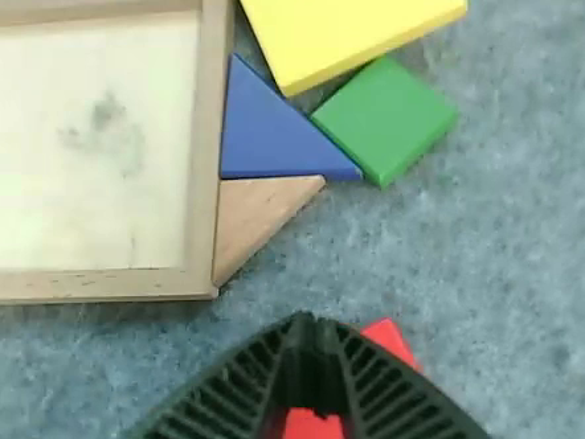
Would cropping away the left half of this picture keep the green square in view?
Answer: Yes.
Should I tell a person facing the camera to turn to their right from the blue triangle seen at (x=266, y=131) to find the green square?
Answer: No.
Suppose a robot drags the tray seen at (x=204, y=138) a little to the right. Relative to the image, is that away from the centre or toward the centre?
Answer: Toward the centre.
